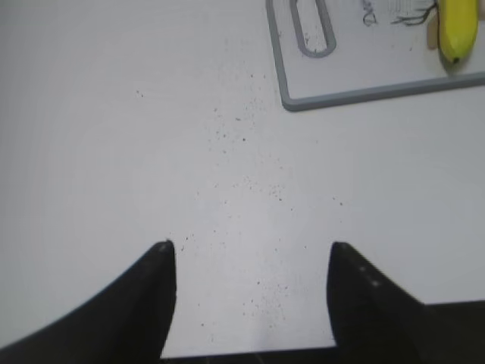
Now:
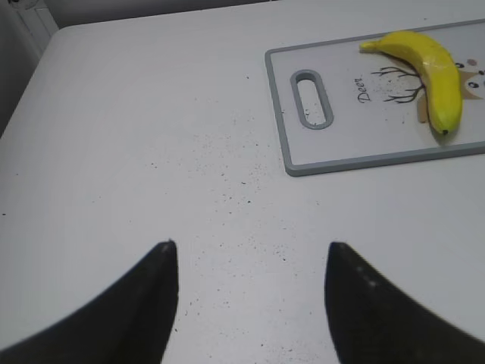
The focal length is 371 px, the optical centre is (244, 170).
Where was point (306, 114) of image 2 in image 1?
[306, 38]
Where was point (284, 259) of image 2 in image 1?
[280, 199]
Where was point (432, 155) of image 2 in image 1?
[439, 86]
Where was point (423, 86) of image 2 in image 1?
[435, 5]
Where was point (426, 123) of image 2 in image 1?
[435, 50]
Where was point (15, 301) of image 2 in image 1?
[10, 244]
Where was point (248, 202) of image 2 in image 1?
[244, 139]
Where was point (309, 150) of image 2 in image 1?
[308, 82]
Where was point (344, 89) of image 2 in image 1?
[348, 9]
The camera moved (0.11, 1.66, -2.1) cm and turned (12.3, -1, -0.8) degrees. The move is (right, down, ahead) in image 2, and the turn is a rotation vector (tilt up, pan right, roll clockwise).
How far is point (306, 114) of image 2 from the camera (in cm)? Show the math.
In image 1: (306, 38)
Lens distortion: small
Corrected for the turn = (306, 38) rotated by (-12.3, 1, 0.8) degrees = (311, 123)
Shift in y = 123 − 114 = 9 px, too small to triangulate
Depth ≈ 45.8 cm
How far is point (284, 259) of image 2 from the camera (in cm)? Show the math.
In image 1: (280, 199)
Lens distortion: small
Corrected for the turn = (280, 199) rotated by (-12.3, 1, 0.8) degrees = (287, 283)
Shift in y = 283 − 259 = 24 px
Pixels from centre = 283 − 170 = 113 px
Depth = (focal length × move down − pixels from centre × move ahead) / shift = (371 × 1.66 − 113 × (-2.1)) / 24 = (615.86 − (-237.3)) / 24 = 853.16 / 24 = 35.5 cm
